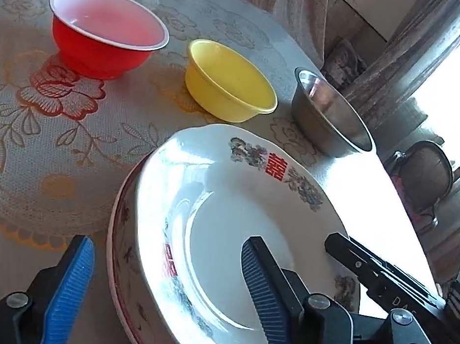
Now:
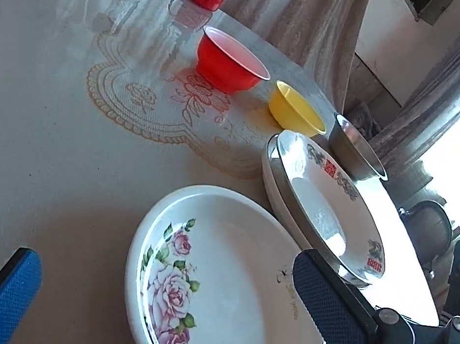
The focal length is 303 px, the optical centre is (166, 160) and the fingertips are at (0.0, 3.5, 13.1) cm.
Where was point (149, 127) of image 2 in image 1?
out of view
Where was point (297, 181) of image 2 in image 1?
[207, 210]
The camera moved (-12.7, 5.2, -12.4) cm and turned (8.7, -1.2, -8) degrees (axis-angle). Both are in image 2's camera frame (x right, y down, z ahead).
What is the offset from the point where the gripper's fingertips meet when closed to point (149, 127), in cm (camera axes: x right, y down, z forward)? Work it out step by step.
Match in image 1: out of view, so can't triangulate
Depth ≈ 25.8 cm
Right of the camera = (x − centre x) × depth ÷ focal length = (149 − 166) × 25.8 ÷ 303 = -1.4 cm
Down from the camera = (y − centre y) × depth ÷ focal length = (127 − 160) × 25.8 ÷ 303 = -2.8 cm
From the fingertips = (right, down, depth) − fingertips = (-1.4, -2.8, 25.8) − (0.0, 3.5, 13.1) = (-1.4, -6.3, 12.7) cm
Is that point where the fingertips would close? no
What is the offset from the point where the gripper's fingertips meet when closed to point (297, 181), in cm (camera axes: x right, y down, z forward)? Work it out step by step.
Match in image 1: (207, 210)
Lens distortion: too large to triangulate
Depth ≈ 33.5 cm
Right of the camera ≈ 15.5 cm
Down from the camera ≈ 2.4 cm
From the fingertips = (right, down, depth) − fingertips = (15.5, 2.4, 33.5) − (0.0, 3.5, 13.1) = (15.5, -1.1, 20.4) cm
Is that point where the fingertips would close? no
